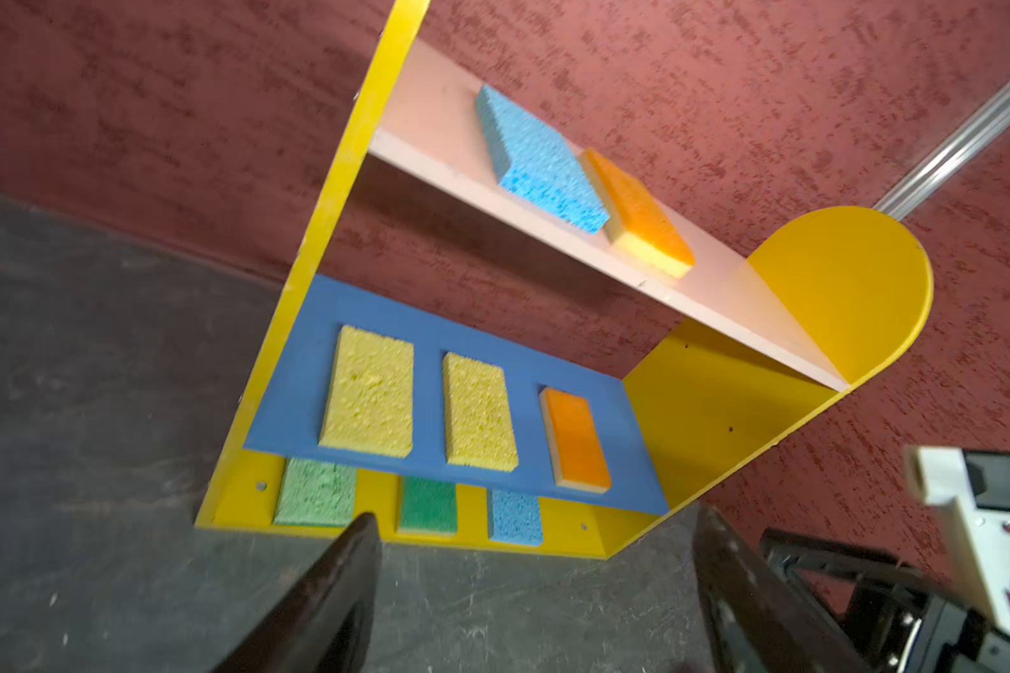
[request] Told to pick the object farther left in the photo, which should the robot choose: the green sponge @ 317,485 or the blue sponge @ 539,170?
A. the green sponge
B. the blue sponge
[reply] A
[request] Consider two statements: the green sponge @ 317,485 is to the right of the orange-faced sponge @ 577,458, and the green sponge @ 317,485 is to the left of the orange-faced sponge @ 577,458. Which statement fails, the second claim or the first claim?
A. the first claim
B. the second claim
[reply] A
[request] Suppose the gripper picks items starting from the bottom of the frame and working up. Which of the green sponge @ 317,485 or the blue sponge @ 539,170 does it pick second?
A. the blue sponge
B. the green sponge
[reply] A
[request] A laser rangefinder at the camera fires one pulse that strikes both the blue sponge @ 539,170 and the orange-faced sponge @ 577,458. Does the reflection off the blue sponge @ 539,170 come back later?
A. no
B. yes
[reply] A
